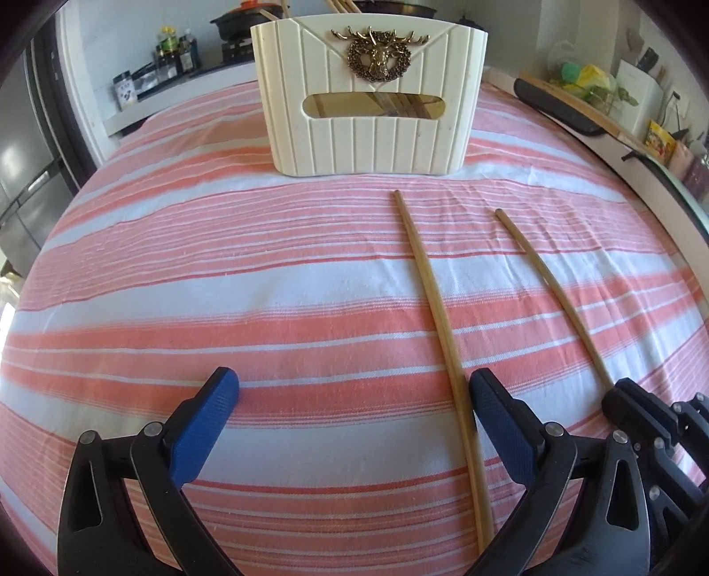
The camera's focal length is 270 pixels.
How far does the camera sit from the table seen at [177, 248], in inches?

6.1 in

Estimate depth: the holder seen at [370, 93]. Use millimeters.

144 mm

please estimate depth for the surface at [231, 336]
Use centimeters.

12.1 cm

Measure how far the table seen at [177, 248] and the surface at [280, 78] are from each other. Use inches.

5.2 in

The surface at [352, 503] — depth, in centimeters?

8.0 cm

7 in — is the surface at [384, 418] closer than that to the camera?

yes

